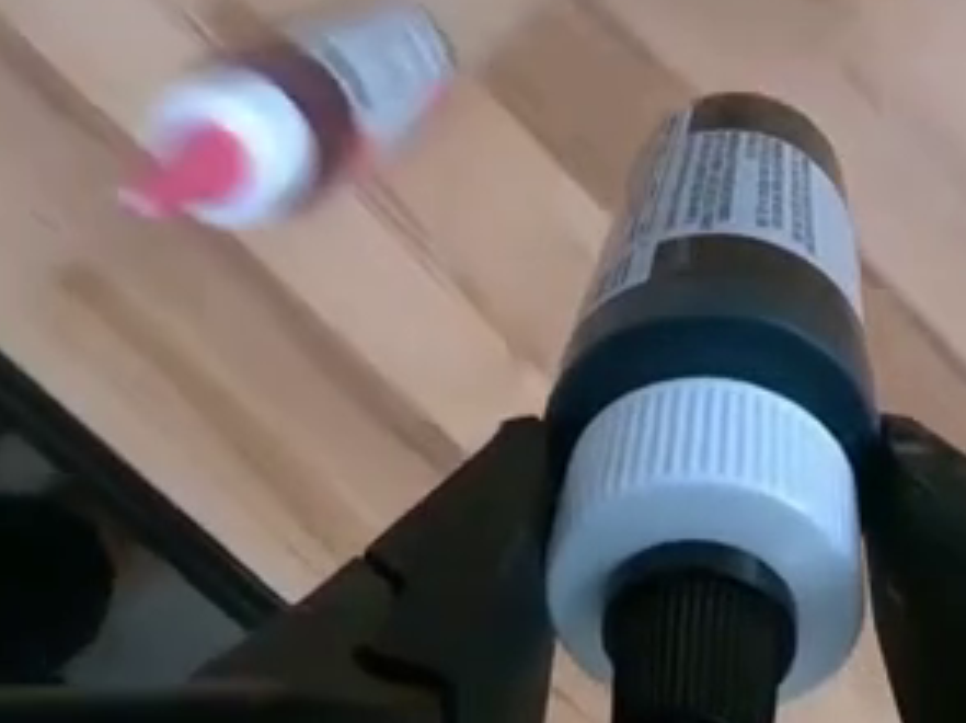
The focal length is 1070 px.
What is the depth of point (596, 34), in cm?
27.5
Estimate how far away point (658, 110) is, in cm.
28.0
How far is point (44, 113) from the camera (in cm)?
30.9
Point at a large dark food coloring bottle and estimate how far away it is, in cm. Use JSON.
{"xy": [711, 409], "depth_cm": 9.5}
